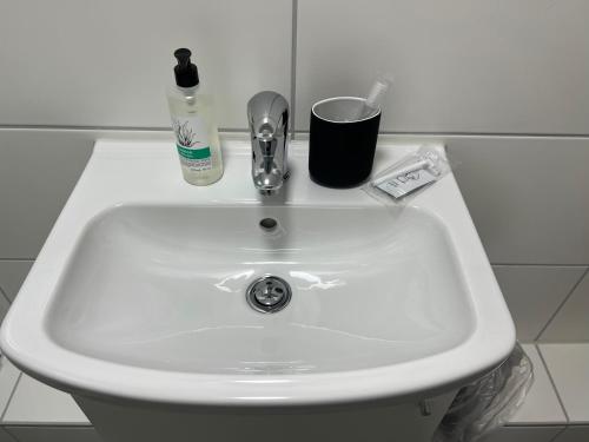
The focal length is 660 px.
less depth (the soap bottle cap at 185,68 vs the sink basin at 219,258): the soap bottle cap
sensor-to-clear plastic bottle at 193,125 distance: 32.4 in
the drain cover at 269,294 depth: 35.0 in
the black cup at 342,142 depth: 32.6 in
the surface at 416,236 depth estimate: 34.3 in
